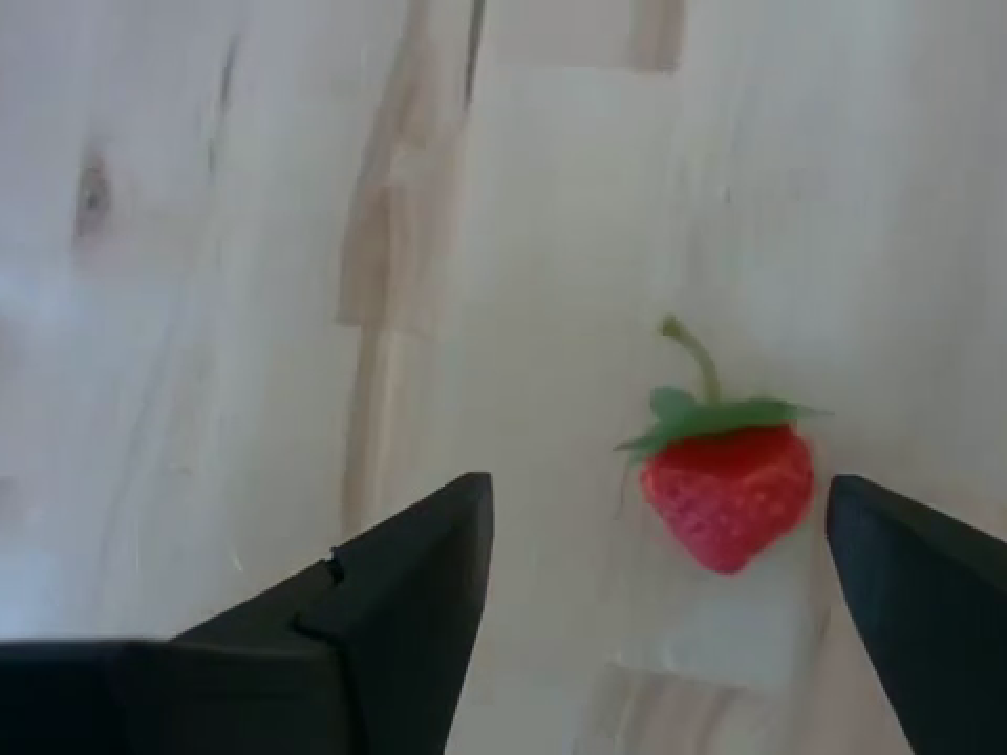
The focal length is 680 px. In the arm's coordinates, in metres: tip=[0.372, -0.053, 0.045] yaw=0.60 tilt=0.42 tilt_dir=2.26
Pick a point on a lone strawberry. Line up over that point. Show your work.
Lone strawberry: at (729, 487)
Where the gripper would land: (660, 496)
Error right in the image ≈ 0.012 m
Error up in the image ≈ 0.002 m
Image right, in the arm's axes = (cos(yaw), sin(yaw)) = (cos(0.60), sin(0.60)) = (0.825, 0.565)
Image up, in the arm's axes = (-sin(yaw), cos(yaw)) = (-0.565, 0.825)
Move = error right × image right + error up × image up = 0.012 × (0.825, 0.565) + 0.002 × (-0.565, 0.825) = (0.009, 0.008) m
Target = tip + move = (0.372, -0.053) + (0.009, 0.008) = (0.381, -0.045) m
Distance to move = √(0.009² + 0.008²) = 0.012 m
Lined up to begin with (within 0.02 m)? 0.012 < 0.02, so yes
